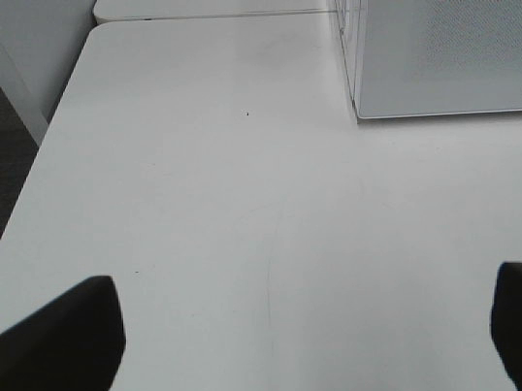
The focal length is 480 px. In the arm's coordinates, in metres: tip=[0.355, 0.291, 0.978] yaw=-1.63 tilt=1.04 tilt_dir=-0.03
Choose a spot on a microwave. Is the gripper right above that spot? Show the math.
Microwave: at (423, 57)
Going straight down, the gripper lands: below the picture
Gap right in the picture ≈ 0.106 m
Gap up in the picture ≈ 0.358 m
Picture right, in the arm's axes = (cos(yaw), sin(yaw)) = (cos(-1.63), sin(-1.63)) = (-0.059, -0.998)
Picture up, in the arm's axes = (-sin(yaw), cos(yaw)) = (0.998, -0.059)
Move = gap right × picture right + gap up × picture up = 0.106 × (-0.059, -0.998) + 0.358 × (0.998, -0.059) = (0.351, -0.127) m
Goal = tip + move = (0.355, 0.291) + (0.351, -0.127) = (0.706, 0.164) m
Length of the move = √(0.351² + (-0.127)²) = 0.373 m
Lined up (within 0.02 m)? 0.373 ≥ 0.02, so no
